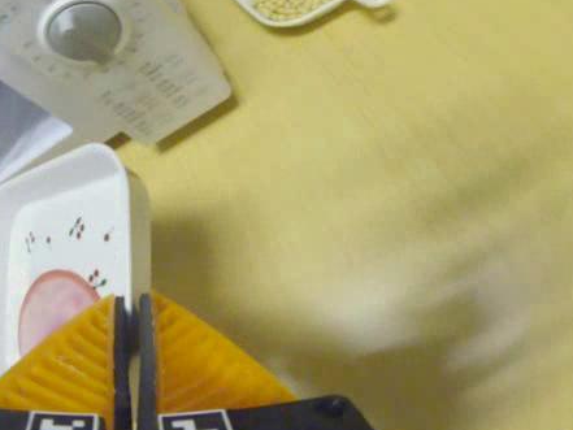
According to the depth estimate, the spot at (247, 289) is 25 centimeters from the camera.
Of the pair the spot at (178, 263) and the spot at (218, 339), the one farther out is the spot at (178, 263).
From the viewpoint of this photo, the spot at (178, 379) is 10 centimeters away.
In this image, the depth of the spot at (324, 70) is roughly 29 centimeters.
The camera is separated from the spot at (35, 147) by 30 centimeters.
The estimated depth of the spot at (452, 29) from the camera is 26 centimeters.
